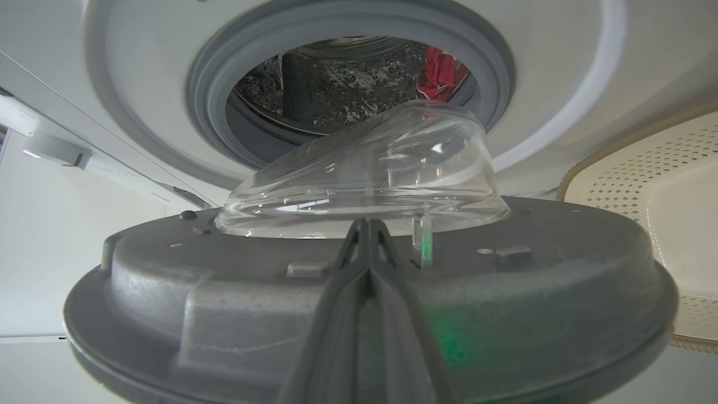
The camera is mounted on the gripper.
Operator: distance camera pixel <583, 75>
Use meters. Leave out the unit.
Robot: 0.215
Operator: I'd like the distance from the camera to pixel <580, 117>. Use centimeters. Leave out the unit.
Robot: 25.4
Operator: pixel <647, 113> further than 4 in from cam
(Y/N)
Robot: Y
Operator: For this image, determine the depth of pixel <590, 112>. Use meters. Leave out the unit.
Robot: 0.255
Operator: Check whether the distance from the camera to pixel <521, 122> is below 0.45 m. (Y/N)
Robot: Y
